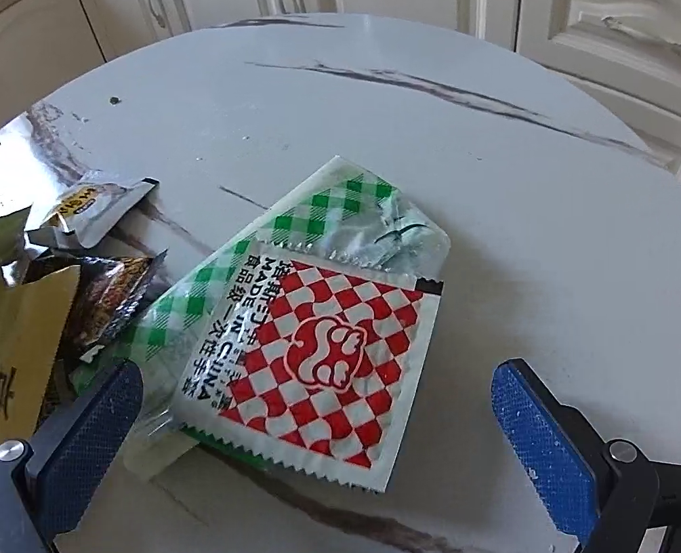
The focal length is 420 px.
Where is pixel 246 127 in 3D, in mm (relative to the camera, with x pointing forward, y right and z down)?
(213, -50, -80)

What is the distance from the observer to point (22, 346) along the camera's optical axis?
117mm

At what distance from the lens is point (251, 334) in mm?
117

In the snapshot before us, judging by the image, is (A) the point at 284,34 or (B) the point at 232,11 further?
(B) the point at 232,11

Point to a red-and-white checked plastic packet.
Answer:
(329, 367)

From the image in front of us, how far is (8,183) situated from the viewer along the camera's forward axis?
22.2cm

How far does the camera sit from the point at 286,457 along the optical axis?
10.0 cm

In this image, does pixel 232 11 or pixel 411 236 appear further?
pixel 232 11

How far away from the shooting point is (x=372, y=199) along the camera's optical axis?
0.15 meters

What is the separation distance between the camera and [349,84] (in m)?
0.23

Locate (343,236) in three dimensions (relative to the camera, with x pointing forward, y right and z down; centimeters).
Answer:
(13.7, 0.1, -1.3)

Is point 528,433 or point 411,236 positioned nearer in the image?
point 528,433

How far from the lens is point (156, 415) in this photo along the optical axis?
11.2 cm

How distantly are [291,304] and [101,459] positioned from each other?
0.228 ft

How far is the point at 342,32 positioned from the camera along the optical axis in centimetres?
27.1

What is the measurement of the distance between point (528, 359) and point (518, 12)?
0.58 m

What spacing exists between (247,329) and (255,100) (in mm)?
164

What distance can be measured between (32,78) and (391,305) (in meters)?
1.30
